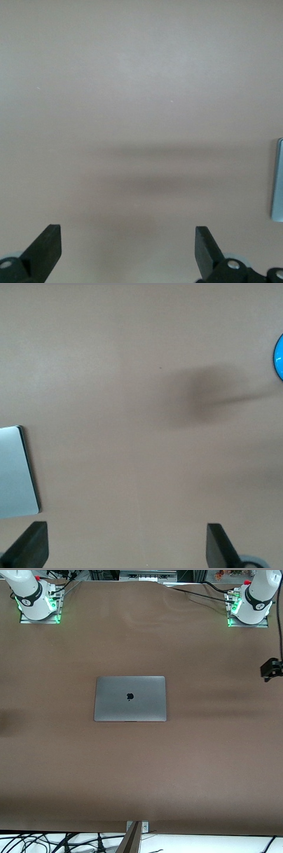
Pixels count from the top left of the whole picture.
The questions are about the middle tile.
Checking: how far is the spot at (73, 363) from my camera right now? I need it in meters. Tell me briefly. The spot at (73, 363) lies at roughly 0.589 m from the camera.
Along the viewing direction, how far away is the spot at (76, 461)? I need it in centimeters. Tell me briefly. The spot at (76, 461) has a depth from the camera of 61.9 cm.
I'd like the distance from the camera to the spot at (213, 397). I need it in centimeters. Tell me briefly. The camera sees the spot at (213, 397) at a depth of 58.2 cm.
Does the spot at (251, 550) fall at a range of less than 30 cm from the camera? No
